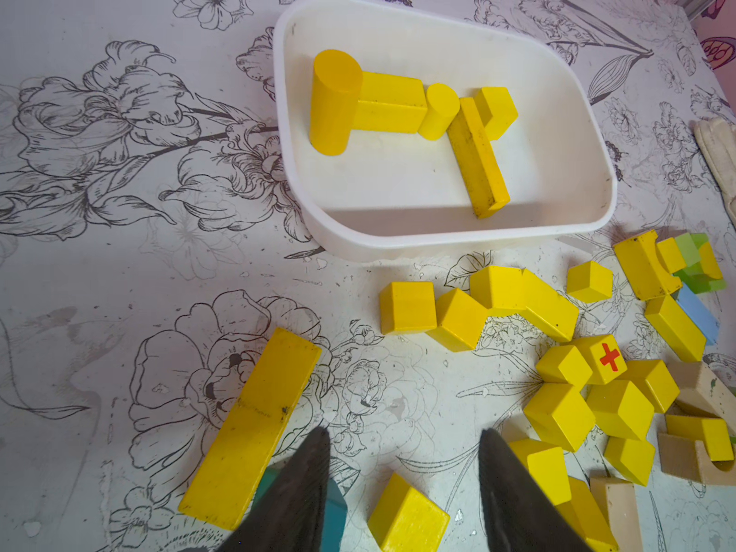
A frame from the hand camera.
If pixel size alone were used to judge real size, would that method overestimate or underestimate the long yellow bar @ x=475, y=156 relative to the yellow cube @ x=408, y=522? underestimate
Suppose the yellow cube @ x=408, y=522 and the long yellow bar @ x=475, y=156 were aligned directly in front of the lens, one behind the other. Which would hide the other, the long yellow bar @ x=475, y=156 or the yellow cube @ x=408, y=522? the yellow cube
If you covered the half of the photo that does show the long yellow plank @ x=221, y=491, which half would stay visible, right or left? right
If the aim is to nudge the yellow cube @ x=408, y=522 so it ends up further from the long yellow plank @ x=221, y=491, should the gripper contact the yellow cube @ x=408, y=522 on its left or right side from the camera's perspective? left
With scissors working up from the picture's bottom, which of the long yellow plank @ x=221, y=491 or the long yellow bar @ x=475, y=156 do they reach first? the long yellow plank
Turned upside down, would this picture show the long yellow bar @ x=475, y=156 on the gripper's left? yes
